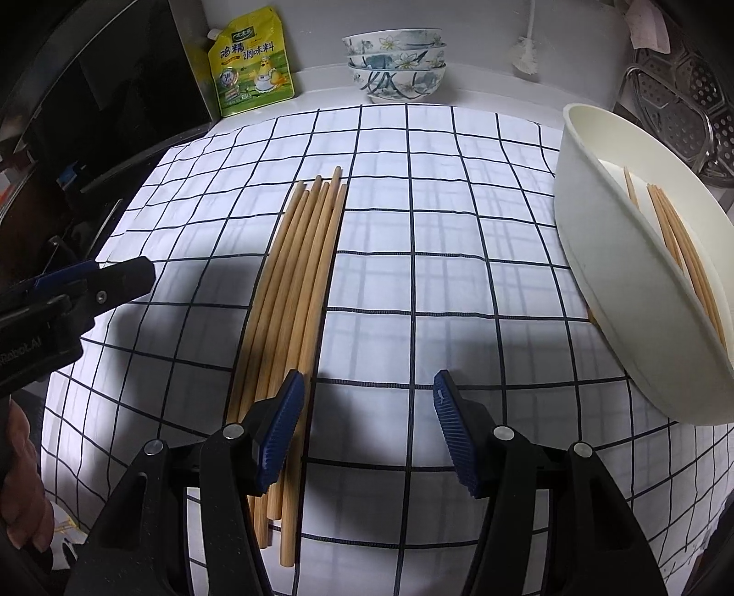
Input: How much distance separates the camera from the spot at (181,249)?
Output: Approximately 18.8 cm.
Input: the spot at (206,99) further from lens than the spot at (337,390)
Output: Yes.
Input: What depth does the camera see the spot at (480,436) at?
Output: Approximately 7.5 cm.
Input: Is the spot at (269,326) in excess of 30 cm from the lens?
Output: No.
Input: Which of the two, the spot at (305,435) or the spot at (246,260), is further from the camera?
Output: The spot at (246,260).
